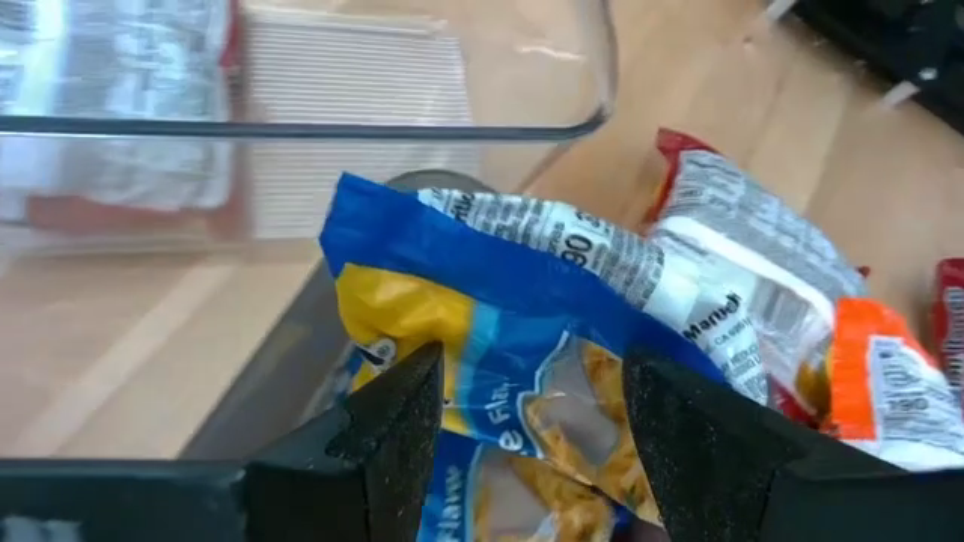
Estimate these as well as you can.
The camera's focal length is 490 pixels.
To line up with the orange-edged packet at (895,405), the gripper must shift right.
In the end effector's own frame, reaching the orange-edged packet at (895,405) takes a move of 5.9 inches to the right, 2.3 inches down and 2.5 inches forward.
